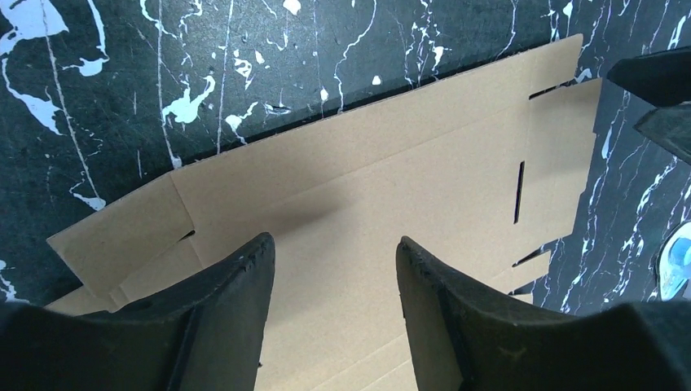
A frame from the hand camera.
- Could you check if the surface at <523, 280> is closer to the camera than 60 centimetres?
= yep
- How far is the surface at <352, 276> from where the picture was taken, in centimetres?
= 19.4
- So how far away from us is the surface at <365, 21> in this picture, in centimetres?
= 14.7
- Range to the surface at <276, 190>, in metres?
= 0.153
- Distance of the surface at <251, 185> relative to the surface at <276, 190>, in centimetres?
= 1.2
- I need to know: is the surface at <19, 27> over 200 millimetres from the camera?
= nope
